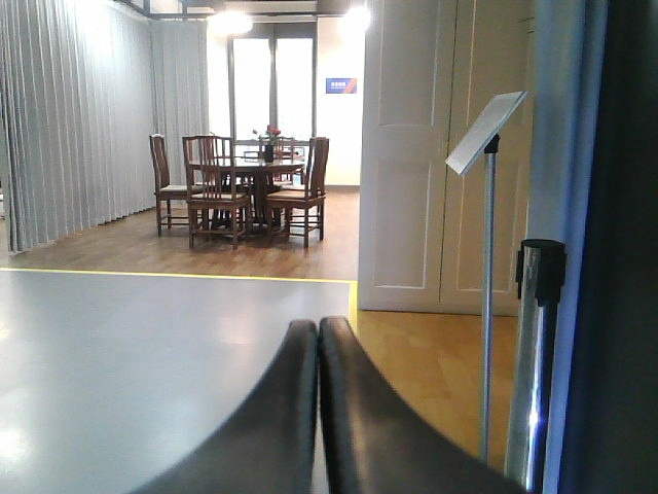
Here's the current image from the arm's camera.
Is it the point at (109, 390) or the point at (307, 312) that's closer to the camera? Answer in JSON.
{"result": "point at (109, 390)"}
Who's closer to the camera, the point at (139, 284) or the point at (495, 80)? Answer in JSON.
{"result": "point at (495, 80)"}
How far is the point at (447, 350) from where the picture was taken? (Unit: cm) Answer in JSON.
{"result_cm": 249}
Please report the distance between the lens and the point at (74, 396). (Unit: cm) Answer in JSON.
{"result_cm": 205}
